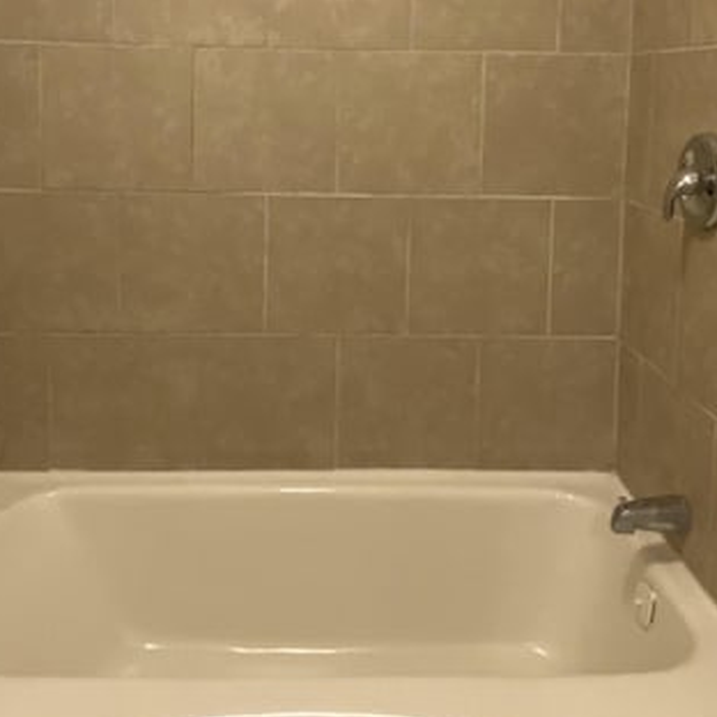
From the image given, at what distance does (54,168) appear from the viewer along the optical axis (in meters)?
2.74

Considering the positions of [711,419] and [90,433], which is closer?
[711,419]

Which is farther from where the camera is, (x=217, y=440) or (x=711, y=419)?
(x=217, y=440)

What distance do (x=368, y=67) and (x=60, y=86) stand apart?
61 centimetres

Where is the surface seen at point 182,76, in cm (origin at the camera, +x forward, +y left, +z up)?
(271, 35, 55)

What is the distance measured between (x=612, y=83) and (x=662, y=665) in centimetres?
116

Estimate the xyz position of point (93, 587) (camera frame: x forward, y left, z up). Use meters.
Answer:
(2.74, 0.53, -0.46)

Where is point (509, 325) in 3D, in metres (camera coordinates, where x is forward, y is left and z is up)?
(2.86, -0.31, 0.07)

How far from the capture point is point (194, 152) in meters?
2.74

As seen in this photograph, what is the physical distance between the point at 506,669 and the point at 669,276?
2.75 ft

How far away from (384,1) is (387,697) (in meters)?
1.42

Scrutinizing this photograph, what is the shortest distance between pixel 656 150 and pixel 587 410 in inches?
23.1

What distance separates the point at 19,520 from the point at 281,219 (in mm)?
785

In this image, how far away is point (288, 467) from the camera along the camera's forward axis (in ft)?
9.45

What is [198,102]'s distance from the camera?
2.72 metres

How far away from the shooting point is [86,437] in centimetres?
285

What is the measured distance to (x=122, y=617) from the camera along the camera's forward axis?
276 cm

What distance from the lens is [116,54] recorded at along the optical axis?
2.70m

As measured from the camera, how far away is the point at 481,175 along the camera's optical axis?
2.79 m

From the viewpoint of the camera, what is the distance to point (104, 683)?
75.4 inches
